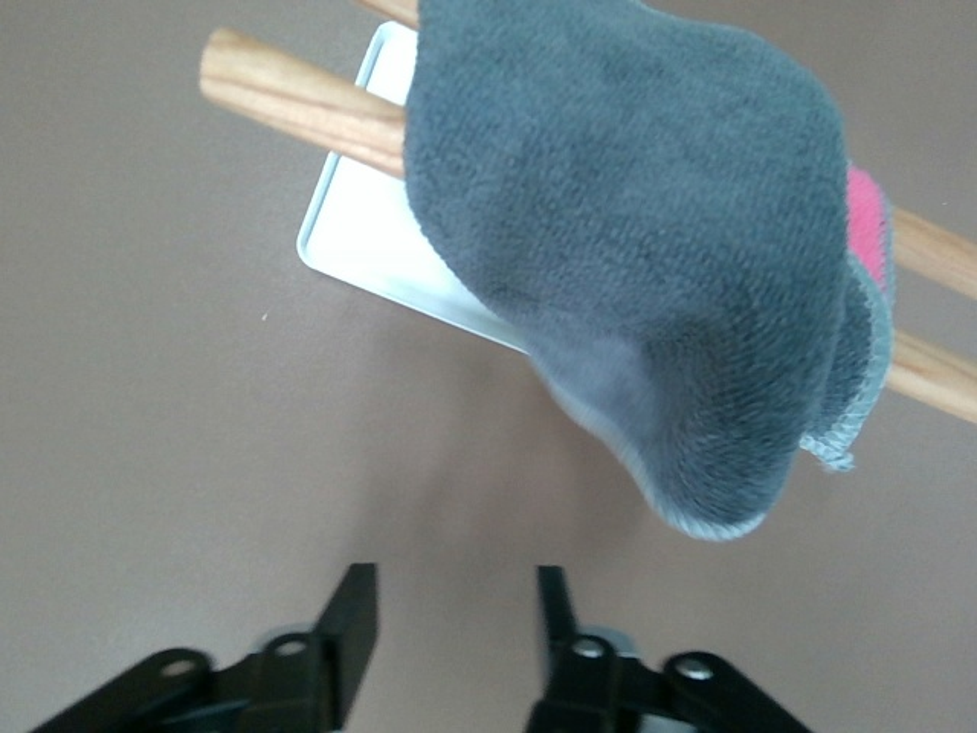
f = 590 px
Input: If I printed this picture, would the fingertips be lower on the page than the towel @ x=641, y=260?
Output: Yes.
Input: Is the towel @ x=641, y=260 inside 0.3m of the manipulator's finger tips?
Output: yes
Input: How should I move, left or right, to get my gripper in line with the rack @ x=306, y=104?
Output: Should be left.
